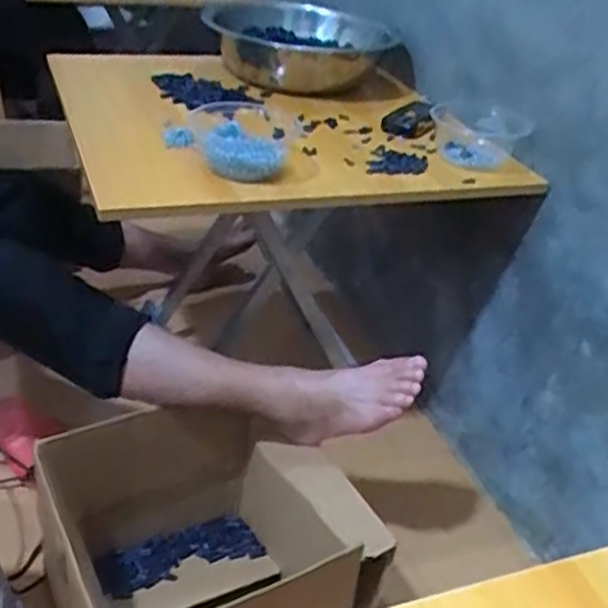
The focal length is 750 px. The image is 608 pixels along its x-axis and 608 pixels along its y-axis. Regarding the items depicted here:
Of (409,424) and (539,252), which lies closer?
(539,252)

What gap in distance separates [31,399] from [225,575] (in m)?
0.48

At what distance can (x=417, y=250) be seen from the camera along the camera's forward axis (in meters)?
1.60

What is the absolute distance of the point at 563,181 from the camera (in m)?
1.02

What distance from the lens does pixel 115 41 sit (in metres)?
2.53

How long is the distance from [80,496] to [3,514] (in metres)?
0.23

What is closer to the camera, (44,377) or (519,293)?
(519,293)

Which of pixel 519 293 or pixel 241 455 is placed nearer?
pixel 241 455

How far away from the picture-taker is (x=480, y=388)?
125.3 centimetres

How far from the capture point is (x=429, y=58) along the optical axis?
54.72 inches

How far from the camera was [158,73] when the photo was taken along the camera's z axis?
1.27 meters

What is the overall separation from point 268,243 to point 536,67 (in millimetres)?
474

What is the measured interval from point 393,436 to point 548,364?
27.9 centimetres

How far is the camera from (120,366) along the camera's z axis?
3.077 feet

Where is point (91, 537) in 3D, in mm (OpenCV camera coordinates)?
(-282, 311, 992)

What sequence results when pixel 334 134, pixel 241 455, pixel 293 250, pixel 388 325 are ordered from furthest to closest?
1. pixel 388 325
2. pixel 293 250
3. pixel 334 134
4. pixel 241 455

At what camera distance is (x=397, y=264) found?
163.8 cm

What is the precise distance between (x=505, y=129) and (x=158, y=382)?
0.59 m

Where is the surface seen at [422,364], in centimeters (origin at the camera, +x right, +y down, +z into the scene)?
(14.3, 7.3, 91.6)

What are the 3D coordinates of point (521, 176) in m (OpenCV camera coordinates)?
(0.296, -0.173, 1.032)

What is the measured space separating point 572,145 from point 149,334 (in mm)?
599

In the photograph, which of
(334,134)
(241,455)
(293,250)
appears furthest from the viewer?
(293,250)

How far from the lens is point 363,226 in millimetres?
1586
